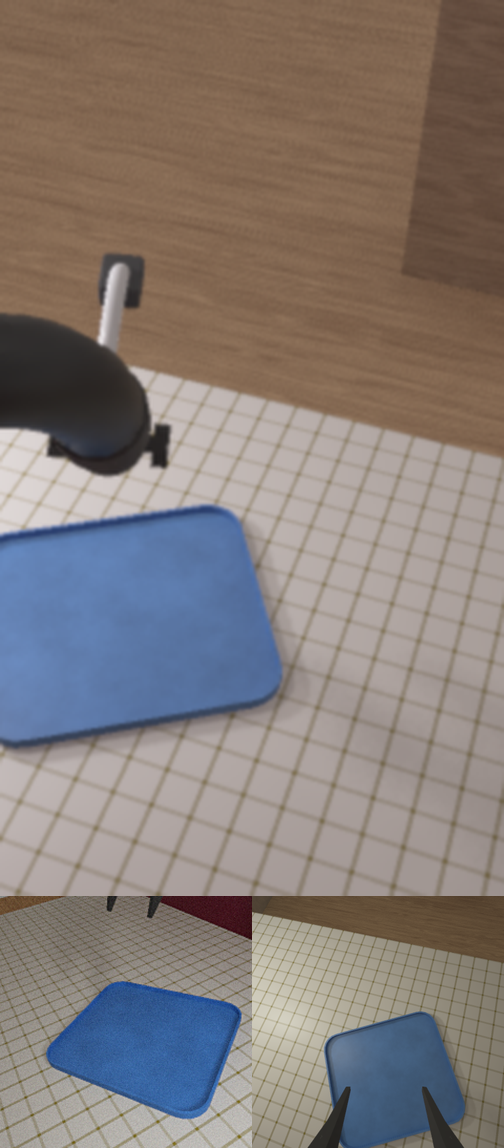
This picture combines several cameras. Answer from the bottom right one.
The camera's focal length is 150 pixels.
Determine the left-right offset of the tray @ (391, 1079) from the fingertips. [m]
0.012 right
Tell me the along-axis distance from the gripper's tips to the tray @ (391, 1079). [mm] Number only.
165
